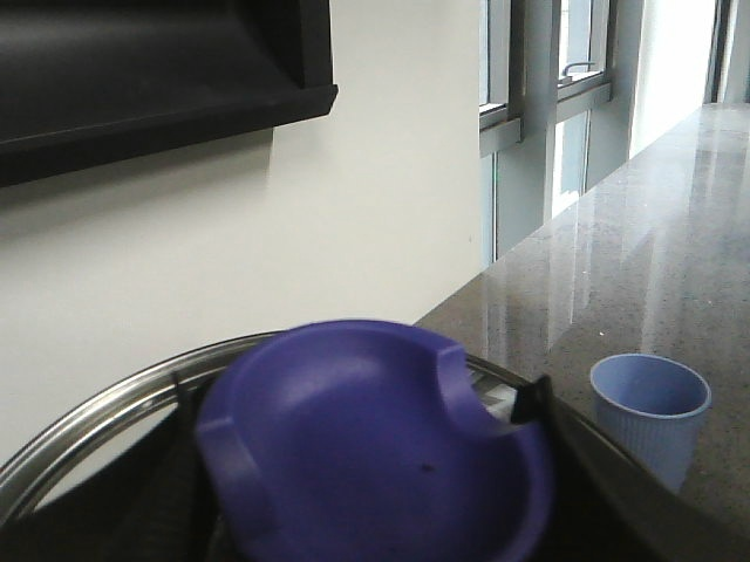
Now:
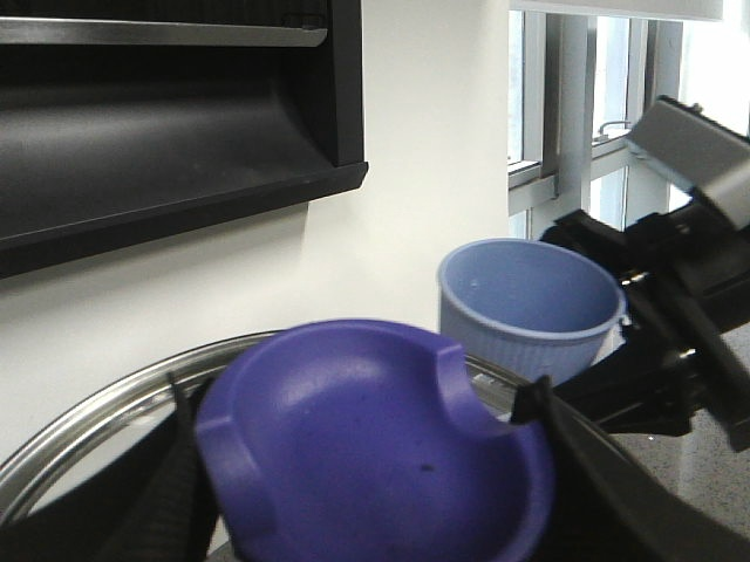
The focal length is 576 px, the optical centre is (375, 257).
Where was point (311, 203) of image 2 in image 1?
[276, 129]
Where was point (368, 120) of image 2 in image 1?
[335, 41]
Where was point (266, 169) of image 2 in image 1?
[224, 88]
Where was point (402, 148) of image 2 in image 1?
[372, 75]
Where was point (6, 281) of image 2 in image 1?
out of view
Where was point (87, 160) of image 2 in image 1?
[12, 70]
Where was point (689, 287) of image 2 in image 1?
moved
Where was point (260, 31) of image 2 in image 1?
out of view
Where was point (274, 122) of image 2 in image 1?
[231, 36]
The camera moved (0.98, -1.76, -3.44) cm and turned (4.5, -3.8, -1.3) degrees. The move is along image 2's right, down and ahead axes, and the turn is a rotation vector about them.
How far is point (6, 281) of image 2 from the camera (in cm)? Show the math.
In image 1: out of view, so can't triangulate
Depth ~ 36.6 cm
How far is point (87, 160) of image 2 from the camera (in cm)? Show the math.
In image 1: (12, 70)
Lens distortion: small
Corrected for the turn = (12, 70) rotated by (-4.5, 3.8, 1.3) degrees = (74, 118)
Disparity in y = 118 - 160 = -42 px
Pixels from centre = 118 - 257 = -139 px
Depth = (focal length * move down - pixels from centre * move ahead) / disparity = (576 * (-1.76) - (-139) * (-3.44)) / (-42) = (-1013.76 - 478.16) / (-42) = -1491.92 / (-42) = 35.5 cm
